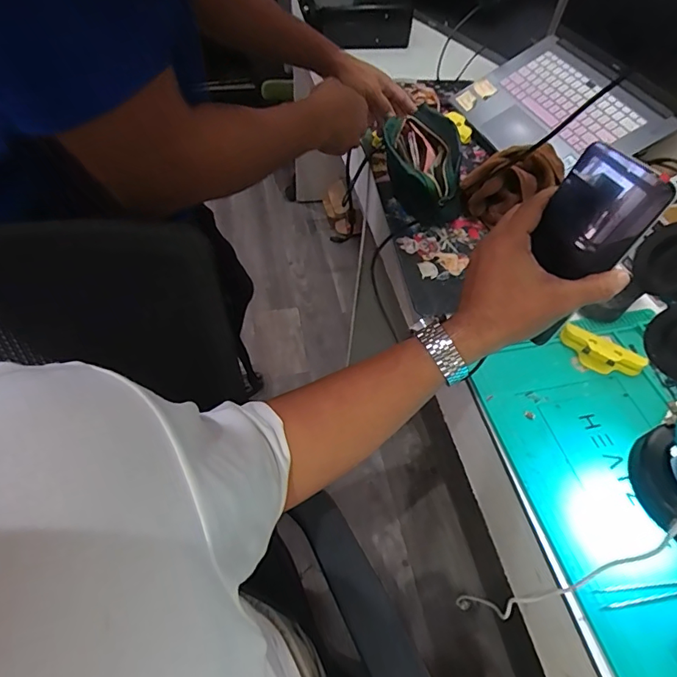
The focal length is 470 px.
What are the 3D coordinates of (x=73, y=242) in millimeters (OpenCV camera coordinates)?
(-201, -73, 354)

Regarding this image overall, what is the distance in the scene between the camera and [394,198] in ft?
2.461

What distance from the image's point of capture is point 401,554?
1143mm

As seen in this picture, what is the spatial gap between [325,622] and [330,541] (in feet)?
2.325

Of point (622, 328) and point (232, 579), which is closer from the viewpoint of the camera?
point (232, 579)

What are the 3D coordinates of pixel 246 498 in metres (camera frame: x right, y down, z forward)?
(-0.053, 0.093, 0.272)

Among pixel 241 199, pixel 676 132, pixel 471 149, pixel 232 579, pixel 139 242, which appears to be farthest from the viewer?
pixel 241 199

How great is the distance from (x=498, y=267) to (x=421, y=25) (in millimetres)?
1006

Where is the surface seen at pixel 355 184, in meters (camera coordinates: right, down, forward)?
(0.032, -0.282, 0.857)

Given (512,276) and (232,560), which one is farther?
(512,276)

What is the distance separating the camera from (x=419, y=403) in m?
0.424

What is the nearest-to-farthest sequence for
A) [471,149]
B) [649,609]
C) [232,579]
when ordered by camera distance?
[232,579] < [649,609] < [471,149]

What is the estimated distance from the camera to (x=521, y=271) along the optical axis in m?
0.380

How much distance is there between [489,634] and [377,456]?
471 millimetres

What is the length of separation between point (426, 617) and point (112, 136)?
1146mm

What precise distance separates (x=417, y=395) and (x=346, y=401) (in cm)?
6.3

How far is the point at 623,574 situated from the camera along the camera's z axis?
0.423m

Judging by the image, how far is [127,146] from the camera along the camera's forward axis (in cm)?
35.0

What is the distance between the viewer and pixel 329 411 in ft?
1.345

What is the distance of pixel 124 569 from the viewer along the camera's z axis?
0.169m

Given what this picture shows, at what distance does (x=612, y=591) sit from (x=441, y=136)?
628 millimetres

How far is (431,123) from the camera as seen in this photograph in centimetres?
73.8

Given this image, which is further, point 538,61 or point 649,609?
point 538,61
